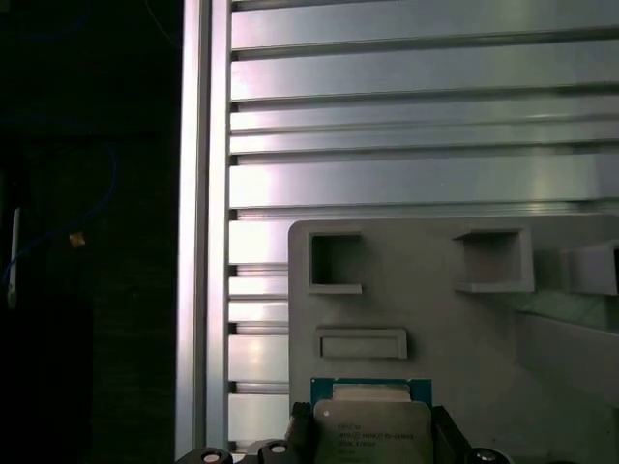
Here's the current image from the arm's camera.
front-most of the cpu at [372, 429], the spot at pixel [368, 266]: The cpu at [372, 429].
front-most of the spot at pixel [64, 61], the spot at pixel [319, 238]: The spot at pixel [319, 238].
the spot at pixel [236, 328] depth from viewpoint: 10.5 in.
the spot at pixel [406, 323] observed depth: 10.0 in.
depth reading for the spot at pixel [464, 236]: 9.8 in.
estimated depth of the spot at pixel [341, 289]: 9.4 in.
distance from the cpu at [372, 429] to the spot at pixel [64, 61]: 60.8 in.
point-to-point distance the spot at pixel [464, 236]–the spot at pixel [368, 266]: 2.6 in.
